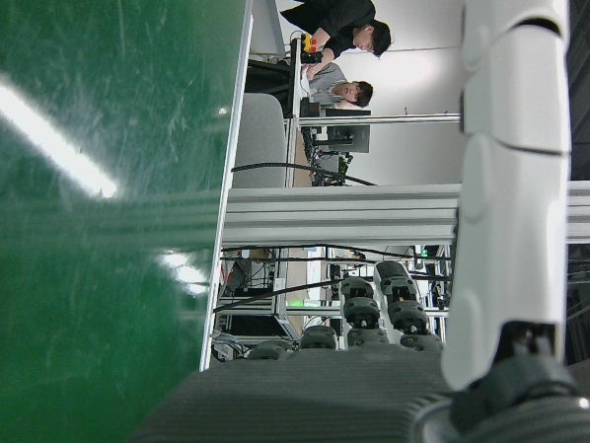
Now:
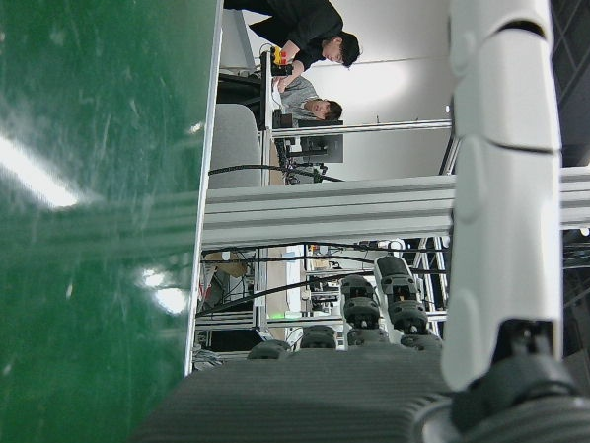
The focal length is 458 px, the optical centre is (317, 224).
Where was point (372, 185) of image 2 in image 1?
[391, 191]
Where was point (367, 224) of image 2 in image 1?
[384, 229]
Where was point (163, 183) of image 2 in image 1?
[187, 194]
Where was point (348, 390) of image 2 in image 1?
on the gripper
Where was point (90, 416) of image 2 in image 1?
[113, 417]
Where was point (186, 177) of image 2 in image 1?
[210, 185]
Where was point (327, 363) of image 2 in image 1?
on the gripper
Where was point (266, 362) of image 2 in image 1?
on the gripper
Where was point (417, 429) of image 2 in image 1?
on the gripper
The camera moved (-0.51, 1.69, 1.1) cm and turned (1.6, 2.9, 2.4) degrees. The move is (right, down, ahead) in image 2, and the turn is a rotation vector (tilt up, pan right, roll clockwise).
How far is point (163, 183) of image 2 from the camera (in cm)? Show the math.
Same point in image 1: (187, 194)
Lens distortion: small
Without the rotation = (187, 194) rotated by (-1.6, -2.9, -2.4) degrees = (161, 212)
Disparity in y = 212 - 183 = 29 px
Pixels from centre = 212 - 224 = -12 px
Depth = (focal length * move down - pixels from centre * move ahead) / disparity = (458 * 1.69 - (-12) * 1.1) / 29 = (774.02 - (-13.2)) / 29 = 787.22 / 29 = 27.1 cm
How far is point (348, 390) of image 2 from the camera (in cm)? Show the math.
Same point in image 1: it moves with the camera, so can't triangulate
Depth by eye: about 8.2 cm
